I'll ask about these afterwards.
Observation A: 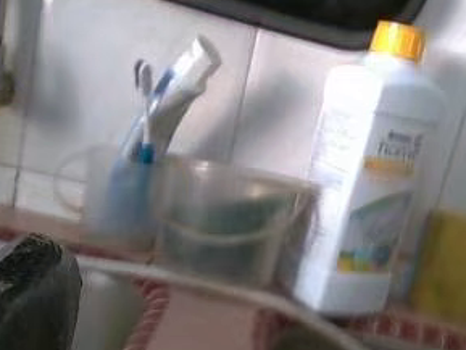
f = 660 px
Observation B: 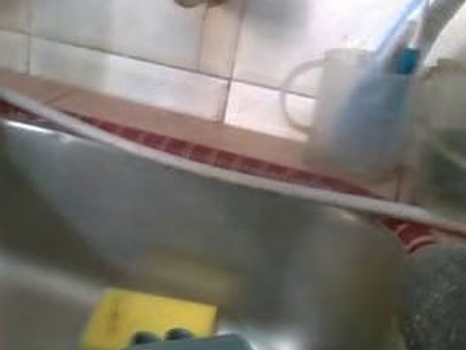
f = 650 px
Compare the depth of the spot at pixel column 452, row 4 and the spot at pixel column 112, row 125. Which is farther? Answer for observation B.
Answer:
Farther: the spot at pixel column 112, row 125
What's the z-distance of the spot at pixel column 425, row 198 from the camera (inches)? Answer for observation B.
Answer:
The spot at pixel column 425, row 198 sits about 17.0 inches away.
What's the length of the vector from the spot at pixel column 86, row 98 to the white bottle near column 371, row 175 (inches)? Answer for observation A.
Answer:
I'd say 10.6 inches.
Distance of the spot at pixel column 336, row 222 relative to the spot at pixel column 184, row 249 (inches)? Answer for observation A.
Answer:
4.7 inches
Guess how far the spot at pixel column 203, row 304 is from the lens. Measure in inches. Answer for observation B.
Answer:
Maybe 20.3 inches.
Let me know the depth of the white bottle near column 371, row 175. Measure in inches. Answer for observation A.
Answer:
Roughly 19.3 inches.
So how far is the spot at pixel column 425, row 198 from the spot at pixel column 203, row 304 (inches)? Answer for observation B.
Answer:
~7.5 inches
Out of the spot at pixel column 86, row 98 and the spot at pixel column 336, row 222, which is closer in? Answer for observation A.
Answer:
It's the spot at pixel column 336, row 222.
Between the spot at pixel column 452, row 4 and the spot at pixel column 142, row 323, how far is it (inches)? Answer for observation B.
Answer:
Estimated: 12.0 inches.
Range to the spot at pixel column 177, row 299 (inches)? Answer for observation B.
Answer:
I'd estimate 20.2 inches.
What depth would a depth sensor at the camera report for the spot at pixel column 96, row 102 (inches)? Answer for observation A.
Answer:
I'd say 23.6 inches.
